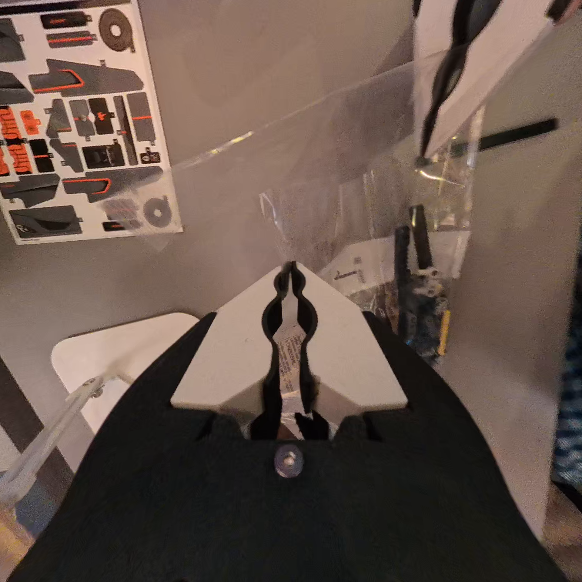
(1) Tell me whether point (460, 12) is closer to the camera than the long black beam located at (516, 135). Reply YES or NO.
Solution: YES
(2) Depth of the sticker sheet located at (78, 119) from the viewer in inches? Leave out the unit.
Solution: 7.5
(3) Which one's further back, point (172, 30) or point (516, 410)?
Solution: point (516, 410)
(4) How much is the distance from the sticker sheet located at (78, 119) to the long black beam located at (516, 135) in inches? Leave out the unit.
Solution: 13.5
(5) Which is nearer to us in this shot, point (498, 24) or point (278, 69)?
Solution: point (498, 24)
